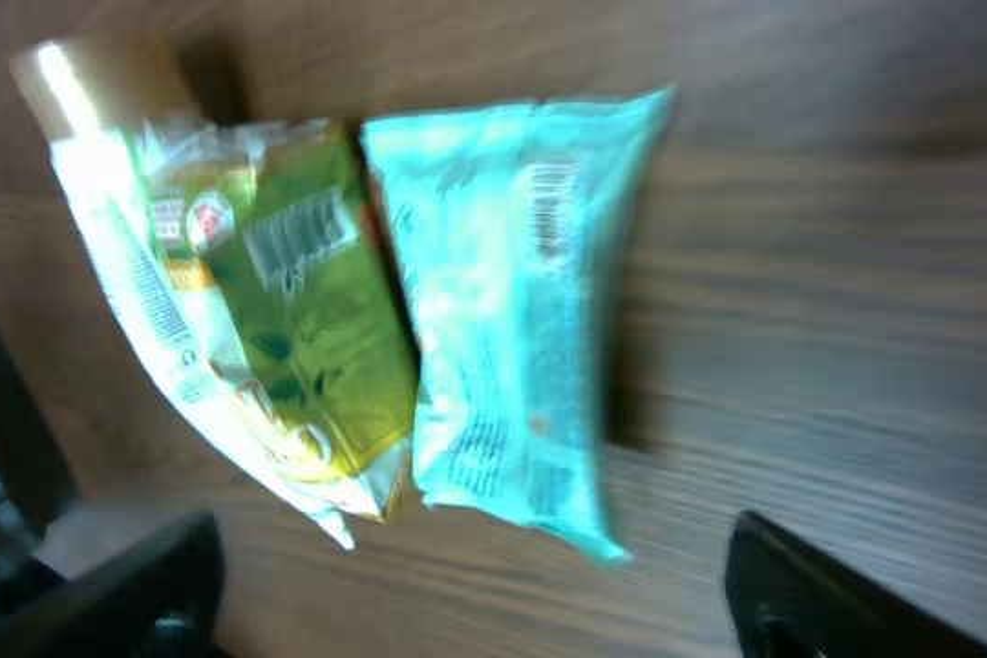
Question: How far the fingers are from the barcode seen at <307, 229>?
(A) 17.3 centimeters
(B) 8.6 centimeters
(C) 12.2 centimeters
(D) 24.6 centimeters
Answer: C

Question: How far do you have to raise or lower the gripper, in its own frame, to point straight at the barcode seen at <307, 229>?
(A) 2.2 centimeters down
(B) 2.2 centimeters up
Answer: B

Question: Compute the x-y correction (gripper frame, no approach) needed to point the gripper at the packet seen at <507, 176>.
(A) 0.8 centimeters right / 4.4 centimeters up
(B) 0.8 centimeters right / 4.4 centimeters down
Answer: A

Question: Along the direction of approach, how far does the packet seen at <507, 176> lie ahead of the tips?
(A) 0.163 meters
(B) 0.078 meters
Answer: B

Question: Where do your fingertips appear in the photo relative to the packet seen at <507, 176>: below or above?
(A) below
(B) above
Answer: A

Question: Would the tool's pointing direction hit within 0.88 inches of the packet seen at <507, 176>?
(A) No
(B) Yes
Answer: A

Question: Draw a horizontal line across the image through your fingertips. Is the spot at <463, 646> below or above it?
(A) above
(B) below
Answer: B

